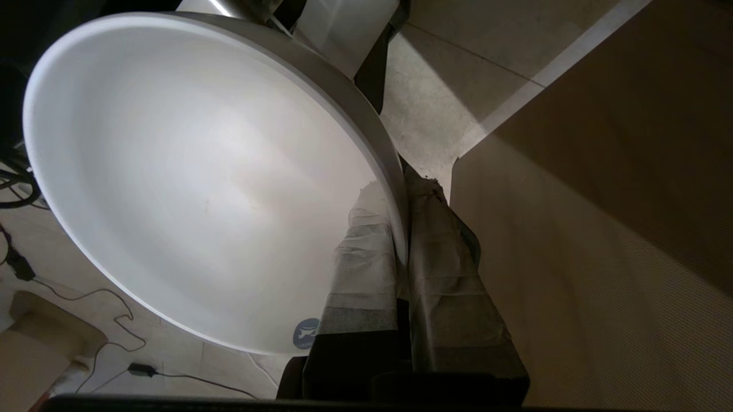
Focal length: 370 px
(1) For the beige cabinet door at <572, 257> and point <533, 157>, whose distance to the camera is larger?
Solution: Point <533, 157>
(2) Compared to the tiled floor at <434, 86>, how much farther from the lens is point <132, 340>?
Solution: 0.708 m
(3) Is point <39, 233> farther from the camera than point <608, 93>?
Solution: Yes
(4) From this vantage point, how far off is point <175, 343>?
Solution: 1.315 m
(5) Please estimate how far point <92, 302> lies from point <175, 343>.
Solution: 0.313 m
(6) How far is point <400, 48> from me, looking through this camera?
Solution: 0.618 m
